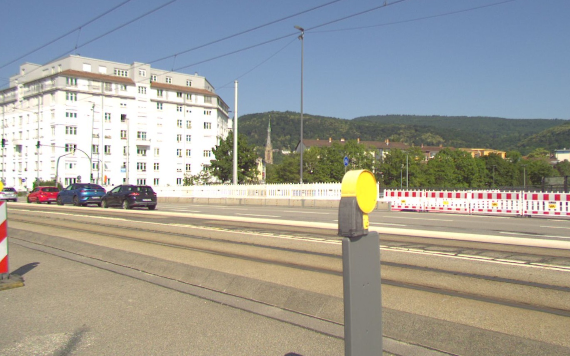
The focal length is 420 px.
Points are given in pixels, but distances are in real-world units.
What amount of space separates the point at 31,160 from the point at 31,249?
257 ft

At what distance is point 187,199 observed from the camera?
112 feet

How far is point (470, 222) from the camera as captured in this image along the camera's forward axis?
14.9 metres

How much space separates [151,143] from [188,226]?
71.0 meters

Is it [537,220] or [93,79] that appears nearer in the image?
[537,220]

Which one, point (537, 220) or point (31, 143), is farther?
point (31, 143)

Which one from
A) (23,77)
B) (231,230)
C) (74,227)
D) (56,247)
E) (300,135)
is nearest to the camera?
(56,247)

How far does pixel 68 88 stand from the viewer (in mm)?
71056

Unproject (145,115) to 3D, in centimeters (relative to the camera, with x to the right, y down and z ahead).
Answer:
(-2604, -1124, 7845)

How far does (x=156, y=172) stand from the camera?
79.9m

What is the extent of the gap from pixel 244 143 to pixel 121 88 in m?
26.0

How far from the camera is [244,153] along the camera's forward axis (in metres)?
69.3

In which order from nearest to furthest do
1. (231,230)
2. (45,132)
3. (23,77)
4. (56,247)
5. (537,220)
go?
1. (56,247)
2. (231,230)
3. (537,220)
4. (45,132)
5. (23,77)

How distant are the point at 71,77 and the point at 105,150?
13.9 meters

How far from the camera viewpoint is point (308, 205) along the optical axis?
24.9 m

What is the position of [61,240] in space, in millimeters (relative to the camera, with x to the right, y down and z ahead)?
(-4873, 1320, 9274)

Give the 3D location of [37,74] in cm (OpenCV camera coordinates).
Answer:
(-4686, -1917, 8042)

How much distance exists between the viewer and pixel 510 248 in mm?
7600

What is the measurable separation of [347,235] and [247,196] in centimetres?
1952

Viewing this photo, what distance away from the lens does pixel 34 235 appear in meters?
10.4

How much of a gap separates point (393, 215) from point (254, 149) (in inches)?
2085

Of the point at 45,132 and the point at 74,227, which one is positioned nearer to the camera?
the point at 74,227

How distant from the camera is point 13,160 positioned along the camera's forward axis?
268 ft
